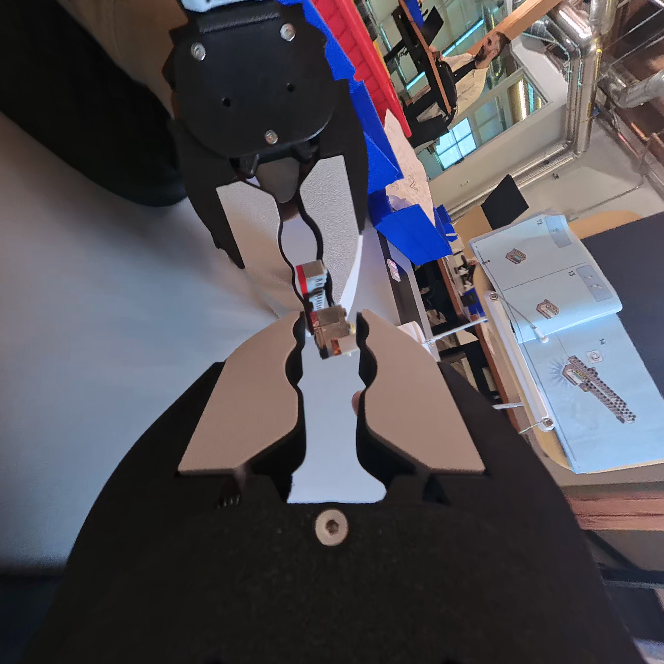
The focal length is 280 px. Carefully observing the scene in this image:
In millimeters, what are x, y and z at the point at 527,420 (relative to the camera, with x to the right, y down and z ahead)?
(1142, 519, 1630)

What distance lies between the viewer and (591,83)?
318.2cm

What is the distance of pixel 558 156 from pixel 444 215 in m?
3.539

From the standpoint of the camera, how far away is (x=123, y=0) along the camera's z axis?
15.2 centimetres

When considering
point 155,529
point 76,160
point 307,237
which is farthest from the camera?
point 307,237

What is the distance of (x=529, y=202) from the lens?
4.375 meters

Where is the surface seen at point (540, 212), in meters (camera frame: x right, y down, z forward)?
(0.321, -0.183, 0.428)

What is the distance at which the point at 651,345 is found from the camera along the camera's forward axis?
367mm

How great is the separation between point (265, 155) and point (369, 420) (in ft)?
0.447

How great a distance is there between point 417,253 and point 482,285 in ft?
1.072

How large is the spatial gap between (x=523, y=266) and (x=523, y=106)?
6429 mm

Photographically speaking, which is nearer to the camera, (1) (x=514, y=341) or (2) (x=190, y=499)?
(2) (x=190, y=499)

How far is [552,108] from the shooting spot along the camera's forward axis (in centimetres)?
388.3

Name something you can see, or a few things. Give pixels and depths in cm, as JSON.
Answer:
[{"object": "assembly", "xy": [332, 334], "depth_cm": 13.2}, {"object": "distant person", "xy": [463, 72], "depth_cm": 325.1}, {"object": "open instruction booklet", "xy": [574, 359], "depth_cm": 38.7}]

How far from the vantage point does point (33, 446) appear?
4.51 inches

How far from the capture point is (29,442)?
114 mm

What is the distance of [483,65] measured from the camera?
3.304 meters

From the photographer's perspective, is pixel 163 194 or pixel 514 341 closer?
pixel 163 194
